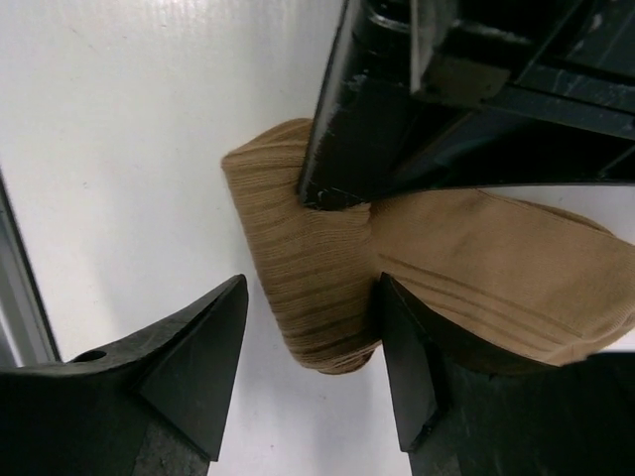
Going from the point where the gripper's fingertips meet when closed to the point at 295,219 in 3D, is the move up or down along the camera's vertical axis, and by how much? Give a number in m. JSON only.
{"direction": "up", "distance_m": 0.024}

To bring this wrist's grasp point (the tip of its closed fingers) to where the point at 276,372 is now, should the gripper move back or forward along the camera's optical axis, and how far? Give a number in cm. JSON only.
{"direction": "forward", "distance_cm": 4.1}

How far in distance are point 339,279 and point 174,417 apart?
0.233 ft

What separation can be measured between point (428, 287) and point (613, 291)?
7.7cm

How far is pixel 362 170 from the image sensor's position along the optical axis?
10.4cm

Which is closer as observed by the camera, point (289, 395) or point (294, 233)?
point (294, 233)

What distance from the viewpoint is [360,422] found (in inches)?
8.19

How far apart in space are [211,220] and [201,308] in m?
0.058

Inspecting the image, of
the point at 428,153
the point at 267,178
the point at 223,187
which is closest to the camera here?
the point at 428,153

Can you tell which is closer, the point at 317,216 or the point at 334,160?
the point at 334,160

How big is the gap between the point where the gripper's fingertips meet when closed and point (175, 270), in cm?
6.1

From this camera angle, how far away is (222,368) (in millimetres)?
118

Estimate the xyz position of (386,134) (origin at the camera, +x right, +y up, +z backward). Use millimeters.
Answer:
(13, 23, -86)

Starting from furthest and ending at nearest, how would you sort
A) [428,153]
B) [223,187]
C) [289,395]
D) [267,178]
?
[289,395] → [223,187] → [267,178] → [428,153]

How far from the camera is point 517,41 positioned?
4.2cm

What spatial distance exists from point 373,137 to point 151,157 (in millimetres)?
97

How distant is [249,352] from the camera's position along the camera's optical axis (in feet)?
0.606

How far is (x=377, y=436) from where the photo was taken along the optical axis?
0.699 ft

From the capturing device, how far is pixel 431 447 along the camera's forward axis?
0.078m

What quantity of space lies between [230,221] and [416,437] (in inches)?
4.16

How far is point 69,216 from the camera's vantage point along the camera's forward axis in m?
0.153

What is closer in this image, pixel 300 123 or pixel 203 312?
pixel 203 312

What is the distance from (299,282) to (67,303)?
108mm

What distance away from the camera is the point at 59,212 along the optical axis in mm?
152

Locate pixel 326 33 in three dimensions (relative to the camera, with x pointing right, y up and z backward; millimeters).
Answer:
(0, 71, -136)

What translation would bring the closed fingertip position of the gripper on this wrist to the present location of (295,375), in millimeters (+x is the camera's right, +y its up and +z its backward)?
(-10, -50, -43)

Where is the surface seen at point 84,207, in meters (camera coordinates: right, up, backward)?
(-0.095, 0.011, -0.152)
